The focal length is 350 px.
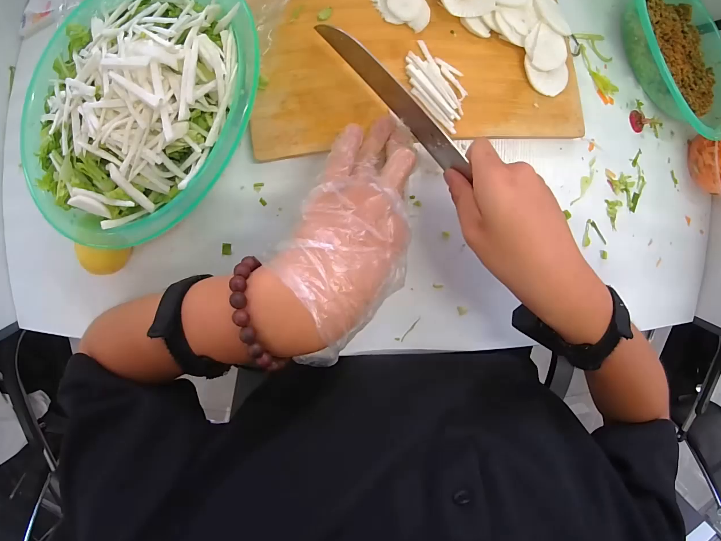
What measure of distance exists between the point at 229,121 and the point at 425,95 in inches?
6.18

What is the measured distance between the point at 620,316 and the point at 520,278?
0.10 m

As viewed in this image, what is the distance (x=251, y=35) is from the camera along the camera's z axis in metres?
0.19

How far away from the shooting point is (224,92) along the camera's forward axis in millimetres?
209

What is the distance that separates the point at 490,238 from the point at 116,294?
0.33 m

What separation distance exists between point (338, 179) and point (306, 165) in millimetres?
73

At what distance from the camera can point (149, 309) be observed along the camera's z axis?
216 millimetres

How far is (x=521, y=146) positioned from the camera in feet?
0.98

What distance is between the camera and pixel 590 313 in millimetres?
210

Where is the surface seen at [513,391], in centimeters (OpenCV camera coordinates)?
(15.0, 12.0, 30.9)

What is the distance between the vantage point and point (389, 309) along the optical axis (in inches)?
12.78

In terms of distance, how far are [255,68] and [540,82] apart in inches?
9.77

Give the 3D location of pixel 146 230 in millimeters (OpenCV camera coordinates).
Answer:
(-155, -28, 219)

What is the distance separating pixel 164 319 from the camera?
0.20m

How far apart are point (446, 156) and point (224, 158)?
0.17 m

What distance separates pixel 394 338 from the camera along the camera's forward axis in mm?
333

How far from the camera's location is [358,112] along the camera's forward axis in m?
0.27

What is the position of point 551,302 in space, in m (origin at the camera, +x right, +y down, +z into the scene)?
(0.129, 0.022, 0.213)
